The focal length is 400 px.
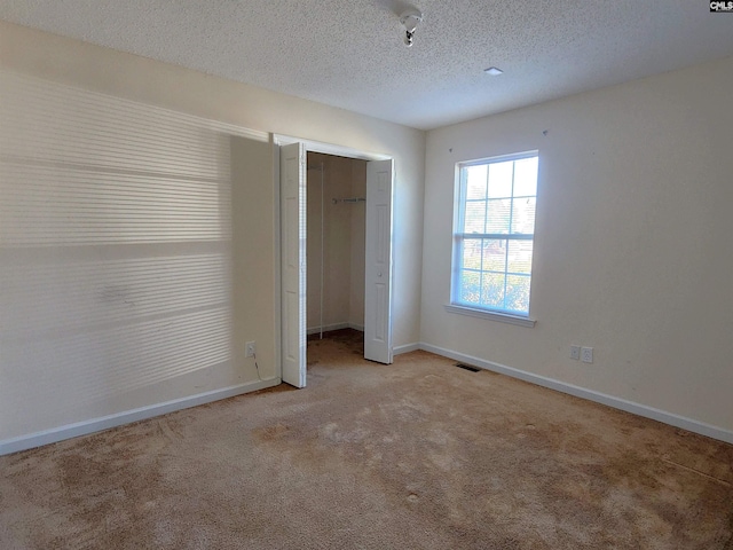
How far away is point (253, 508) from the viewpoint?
2.01 m

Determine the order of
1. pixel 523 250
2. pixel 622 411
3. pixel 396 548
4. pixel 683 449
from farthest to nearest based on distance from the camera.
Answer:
1. pixel 523 250
2. pixel 622 411
3. pixel 683 449
4. pixel 396 548

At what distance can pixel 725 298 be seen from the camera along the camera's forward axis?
272cm

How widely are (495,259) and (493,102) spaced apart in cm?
149

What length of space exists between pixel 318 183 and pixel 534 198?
2.87m

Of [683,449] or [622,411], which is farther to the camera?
[622,411]

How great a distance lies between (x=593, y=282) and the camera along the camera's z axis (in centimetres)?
338

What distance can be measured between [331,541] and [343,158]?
4798 millimetres

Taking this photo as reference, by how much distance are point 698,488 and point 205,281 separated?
135 inches

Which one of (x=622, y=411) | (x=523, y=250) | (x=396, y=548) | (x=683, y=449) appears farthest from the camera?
(x=523, y=250)

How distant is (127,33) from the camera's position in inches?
98.3

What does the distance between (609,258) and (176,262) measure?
3.41 metres

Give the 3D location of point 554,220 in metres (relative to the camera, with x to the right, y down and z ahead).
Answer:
(1.67, -0.48, 3.59)

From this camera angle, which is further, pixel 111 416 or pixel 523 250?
pixel 523 250

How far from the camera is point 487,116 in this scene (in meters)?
4.06

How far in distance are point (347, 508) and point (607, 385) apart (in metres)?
2.47

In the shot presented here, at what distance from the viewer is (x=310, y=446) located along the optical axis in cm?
260

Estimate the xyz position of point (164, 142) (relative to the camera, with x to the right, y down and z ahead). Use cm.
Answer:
(-147, -96, 294)

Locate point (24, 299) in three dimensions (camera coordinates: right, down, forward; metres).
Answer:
(-2.09, 0.15, 2.47)

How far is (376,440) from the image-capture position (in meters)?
2.68

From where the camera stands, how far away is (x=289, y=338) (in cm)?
362

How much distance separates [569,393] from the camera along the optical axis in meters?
3.54

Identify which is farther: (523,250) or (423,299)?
(423,299)
